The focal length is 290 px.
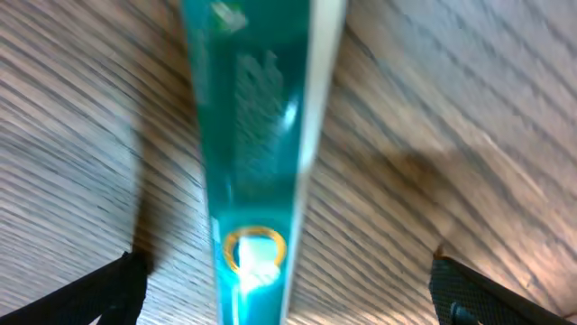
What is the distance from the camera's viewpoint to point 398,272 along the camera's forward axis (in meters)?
0.097

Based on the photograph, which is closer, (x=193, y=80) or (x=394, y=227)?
(x=193, y=80)

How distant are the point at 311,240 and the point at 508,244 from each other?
2.46 inches

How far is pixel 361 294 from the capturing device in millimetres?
103

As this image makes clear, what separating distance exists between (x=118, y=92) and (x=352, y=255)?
8.0cm

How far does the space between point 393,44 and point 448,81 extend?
0.054ft

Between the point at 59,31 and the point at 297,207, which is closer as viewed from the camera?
the point at 59,31

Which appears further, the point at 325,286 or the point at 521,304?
the point at 325,286

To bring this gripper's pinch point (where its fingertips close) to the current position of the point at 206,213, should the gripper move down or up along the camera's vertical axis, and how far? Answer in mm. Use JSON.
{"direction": "up", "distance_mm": 19}

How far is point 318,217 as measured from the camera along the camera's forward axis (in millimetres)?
86

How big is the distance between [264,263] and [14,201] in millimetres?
75

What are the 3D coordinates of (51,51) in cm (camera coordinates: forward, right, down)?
(6.4, -5.3, -2.5)

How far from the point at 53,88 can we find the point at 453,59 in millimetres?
93

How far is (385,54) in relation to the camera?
0.065 metres

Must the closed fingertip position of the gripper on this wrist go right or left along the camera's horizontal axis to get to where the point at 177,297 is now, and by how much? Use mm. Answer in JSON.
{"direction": "left", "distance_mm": 39}

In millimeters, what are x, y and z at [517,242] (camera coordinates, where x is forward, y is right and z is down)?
(92, 72, 25)

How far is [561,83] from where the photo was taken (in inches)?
2.69

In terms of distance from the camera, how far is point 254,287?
0.246 ft

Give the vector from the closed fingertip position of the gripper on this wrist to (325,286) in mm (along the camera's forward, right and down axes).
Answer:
(5, 13, 8)

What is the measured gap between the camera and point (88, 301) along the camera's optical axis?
0.226 feet

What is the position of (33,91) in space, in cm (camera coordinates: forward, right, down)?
(6.8, -6.0, -1.7)

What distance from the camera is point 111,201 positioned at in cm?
8.3

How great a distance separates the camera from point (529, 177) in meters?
0.080

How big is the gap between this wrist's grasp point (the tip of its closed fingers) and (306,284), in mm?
11

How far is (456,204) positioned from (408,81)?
0.041 meters
